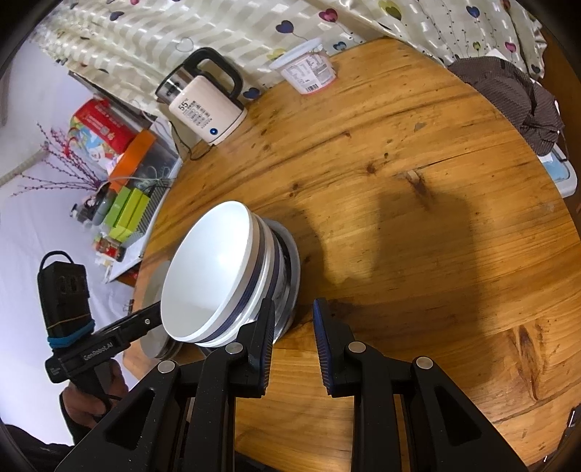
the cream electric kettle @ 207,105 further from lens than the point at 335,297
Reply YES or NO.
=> YES.
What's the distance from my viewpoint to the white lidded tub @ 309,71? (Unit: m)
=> Approximately 0.302 meters.
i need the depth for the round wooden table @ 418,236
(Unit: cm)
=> I'd estimate 14.3 centimeters.
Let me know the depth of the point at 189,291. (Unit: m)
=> Looks like 0.178 meters.
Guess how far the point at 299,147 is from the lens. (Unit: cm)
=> It's about 28.3 centimeters away.
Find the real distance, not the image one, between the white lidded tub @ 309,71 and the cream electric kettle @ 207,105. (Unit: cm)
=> Approximately 27.3 centimeters.
